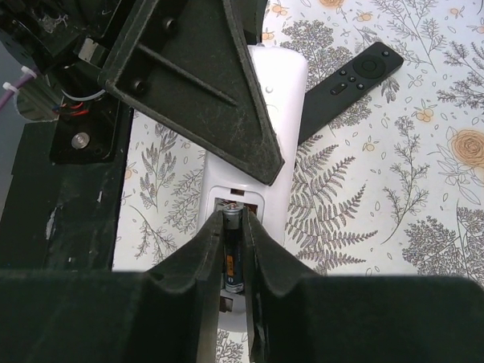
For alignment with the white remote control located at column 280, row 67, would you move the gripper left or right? right
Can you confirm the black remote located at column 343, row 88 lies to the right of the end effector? yes
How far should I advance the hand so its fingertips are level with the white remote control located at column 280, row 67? approx. 4.9 cm
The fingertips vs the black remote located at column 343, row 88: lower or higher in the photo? lower
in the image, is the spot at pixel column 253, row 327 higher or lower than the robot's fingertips lower
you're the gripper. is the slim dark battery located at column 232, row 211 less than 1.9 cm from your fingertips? yes
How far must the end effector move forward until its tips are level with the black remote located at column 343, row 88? approx. 18.9 cm
